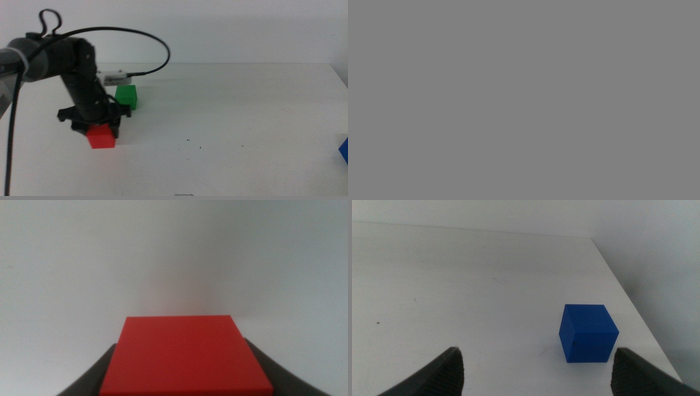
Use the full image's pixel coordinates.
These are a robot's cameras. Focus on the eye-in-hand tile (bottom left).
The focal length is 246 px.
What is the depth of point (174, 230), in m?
0.140
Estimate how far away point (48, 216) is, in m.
0.134
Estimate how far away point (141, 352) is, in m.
0.097
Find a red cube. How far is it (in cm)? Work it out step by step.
Position in the image: (185, 355)
Edges: (112, 356), (254, 356)
Size in pixels = 254 − 112 = 142 px
Actual size ≈ 5.6 cm
Depth = focal length × actual size / size in pixels = 246 × 5.6 / 142 = 9.7 cm
